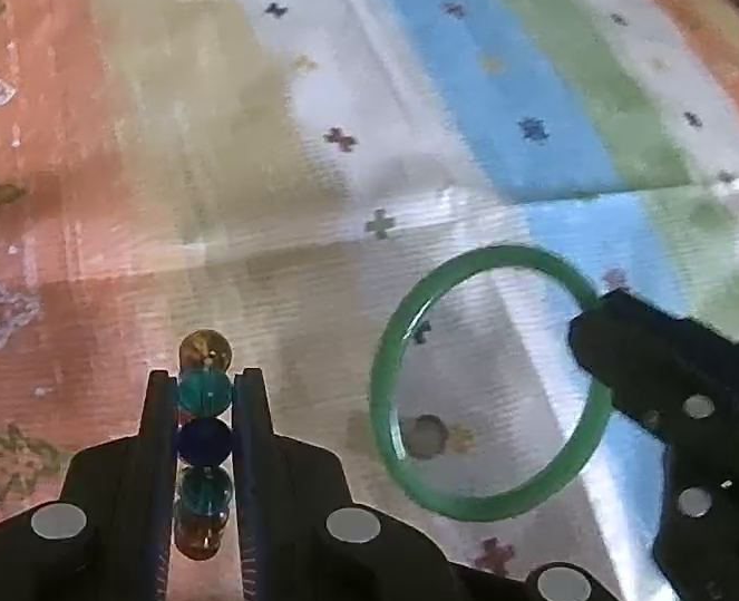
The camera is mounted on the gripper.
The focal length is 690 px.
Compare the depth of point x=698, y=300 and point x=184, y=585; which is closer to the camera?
point x=184, y=585

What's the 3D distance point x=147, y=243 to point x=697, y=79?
0.506 m

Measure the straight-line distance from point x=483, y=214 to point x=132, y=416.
0.210 m

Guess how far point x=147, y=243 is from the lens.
0.302 m

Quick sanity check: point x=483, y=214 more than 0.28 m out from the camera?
yes

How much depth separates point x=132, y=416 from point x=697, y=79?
0.287 m

